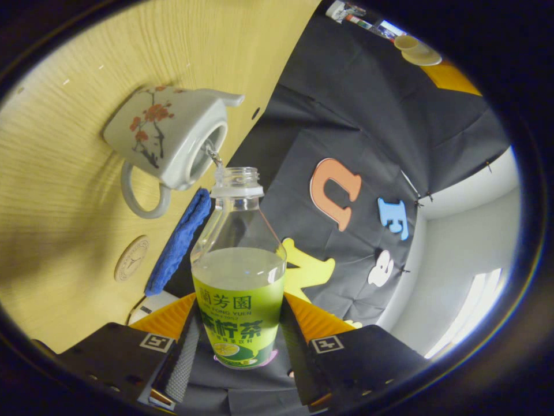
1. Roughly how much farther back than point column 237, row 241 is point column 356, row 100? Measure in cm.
68.6 cm
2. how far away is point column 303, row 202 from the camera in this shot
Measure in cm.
82.0 cm
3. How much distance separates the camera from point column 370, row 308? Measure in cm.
92.7 cm
